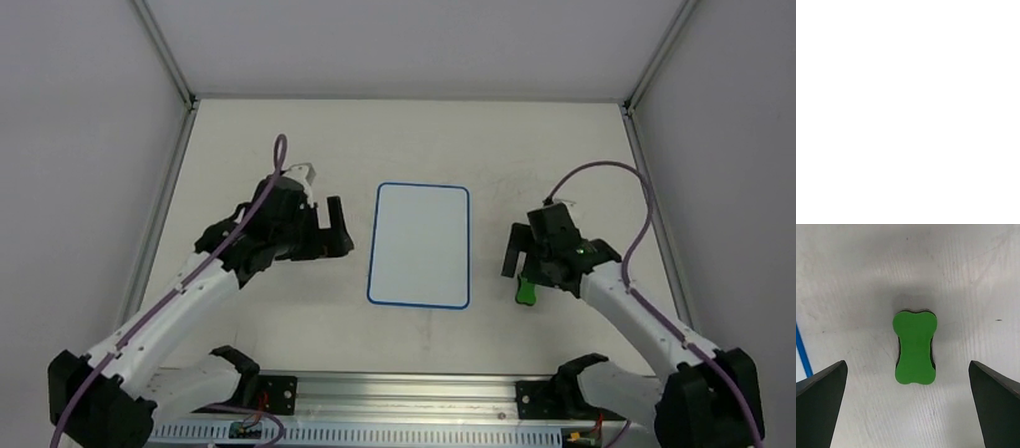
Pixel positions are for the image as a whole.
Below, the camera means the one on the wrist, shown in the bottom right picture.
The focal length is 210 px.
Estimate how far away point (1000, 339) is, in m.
0.199
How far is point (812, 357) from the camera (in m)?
0.220
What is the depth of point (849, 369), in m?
0.221
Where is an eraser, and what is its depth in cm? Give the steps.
Position in the image: (915, 347)
Edge pixels: (915, 311), (915, 382)
Span in the image = 382 - 311 = 71 px
Physical span ≈ 7.1 cm
Distance from the camera = focal length * physical span / span in the image = 210 * 7.1 / 71 = 21.0 cm
